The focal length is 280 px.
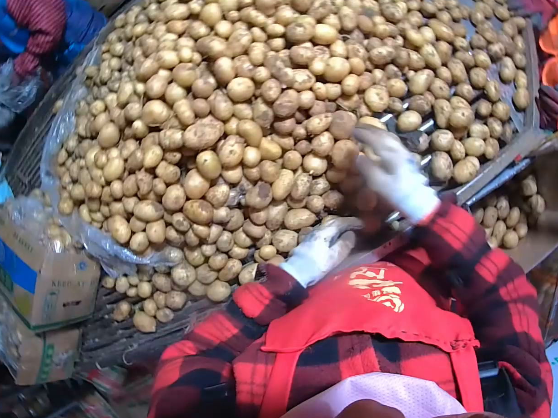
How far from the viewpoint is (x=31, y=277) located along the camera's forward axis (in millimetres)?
483

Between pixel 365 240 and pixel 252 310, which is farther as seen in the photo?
pixel 365 240

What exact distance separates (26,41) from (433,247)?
1283 mm

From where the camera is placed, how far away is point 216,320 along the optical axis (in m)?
0.403

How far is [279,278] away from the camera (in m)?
0.409

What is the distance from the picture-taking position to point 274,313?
411mm

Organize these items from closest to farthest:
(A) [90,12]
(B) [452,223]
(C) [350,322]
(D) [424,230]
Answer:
(C) [350,322] → (B) [452,223] → (D) [424,230] → (A) [90,12]

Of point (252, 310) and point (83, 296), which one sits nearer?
point (252, 310)

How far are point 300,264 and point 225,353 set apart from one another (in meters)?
0.181

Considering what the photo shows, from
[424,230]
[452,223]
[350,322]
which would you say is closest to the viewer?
[350,322]

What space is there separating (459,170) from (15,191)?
158.6cm

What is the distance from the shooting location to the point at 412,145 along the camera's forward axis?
51.4cm

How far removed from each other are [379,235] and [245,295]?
0.306m

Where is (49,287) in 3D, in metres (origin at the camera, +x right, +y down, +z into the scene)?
(-0.577, 0.216, 0.515)

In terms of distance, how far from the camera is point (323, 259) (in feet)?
1.400

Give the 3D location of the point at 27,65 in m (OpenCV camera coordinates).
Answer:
(-0.865, -0.499, 0.571)

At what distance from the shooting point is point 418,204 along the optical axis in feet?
1.174

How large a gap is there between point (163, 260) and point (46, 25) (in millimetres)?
865

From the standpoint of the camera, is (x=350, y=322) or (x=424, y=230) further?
(x=424, y=230)

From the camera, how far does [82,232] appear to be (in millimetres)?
544

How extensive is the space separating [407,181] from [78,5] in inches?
47.83

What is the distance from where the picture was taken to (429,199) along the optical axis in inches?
14.43

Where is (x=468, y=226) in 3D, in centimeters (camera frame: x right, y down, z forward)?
(26.4, 2.8, 32.2)
